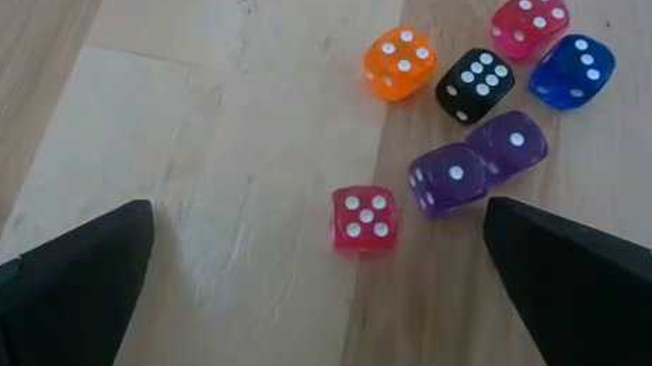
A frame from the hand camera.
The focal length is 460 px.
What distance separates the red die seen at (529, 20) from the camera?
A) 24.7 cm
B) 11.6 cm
B
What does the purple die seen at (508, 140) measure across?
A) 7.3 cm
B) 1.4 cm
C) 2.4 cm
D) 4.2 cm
B
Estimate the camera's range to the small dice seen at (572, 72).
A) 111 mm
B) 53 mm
A
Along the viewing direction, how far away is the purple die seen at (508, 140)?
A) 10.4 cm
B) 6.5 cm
A
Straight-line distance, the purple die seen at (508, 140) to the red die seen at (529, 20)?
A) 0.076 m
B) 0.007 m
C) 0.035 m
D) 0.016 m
C
